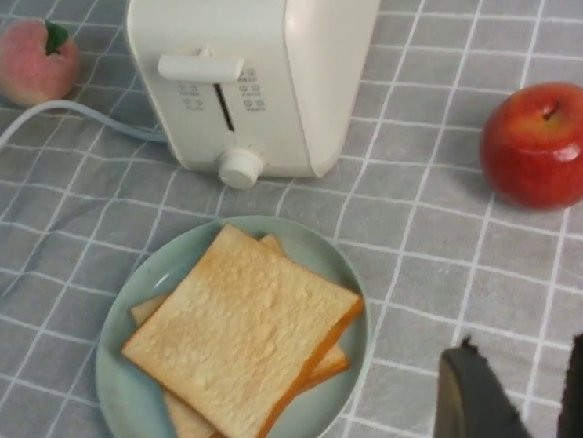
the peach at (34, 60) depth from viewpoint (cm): 61.2
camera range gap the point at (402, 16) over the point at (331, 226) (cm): 11.1
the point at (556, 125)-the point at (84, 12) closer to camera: point at (556, 125)
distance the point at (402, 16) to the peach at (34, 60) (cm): 32.4
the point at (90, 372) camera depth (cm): 49.6
